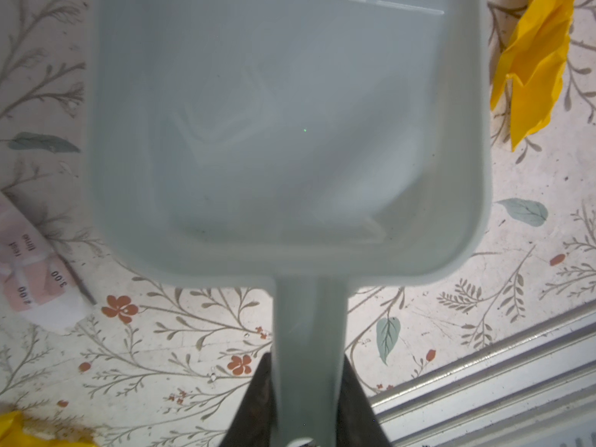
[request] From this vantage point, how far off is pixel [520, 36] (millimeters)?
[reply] Around 102 millimeters
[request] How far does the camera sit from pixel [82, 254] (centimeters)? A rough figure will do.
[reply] Around 14 centimeters
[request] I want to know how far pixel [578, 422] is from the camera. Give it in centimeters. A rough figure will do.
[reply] Around 18 centimeters
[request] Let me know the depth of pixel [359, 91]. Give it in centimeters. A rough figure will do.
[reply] Around 11 centimeters
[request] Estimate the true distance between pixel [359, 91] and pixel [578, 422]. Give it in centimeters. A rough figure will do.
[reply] Around 26 centimeters
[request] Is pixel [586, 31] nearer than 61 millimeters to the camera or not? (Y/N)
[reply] N
